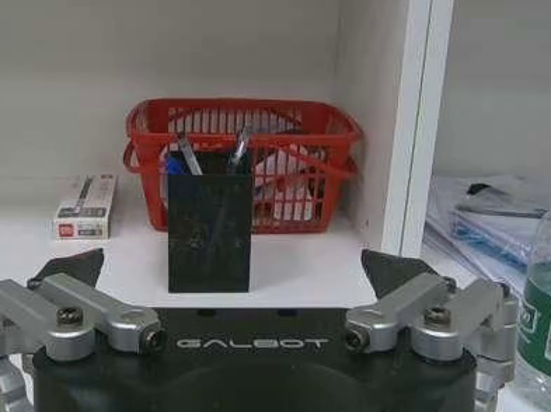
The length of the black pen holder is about 5 inches.
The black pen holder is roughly 3 inches across.
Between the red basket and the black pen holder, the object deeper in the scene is the red basket.
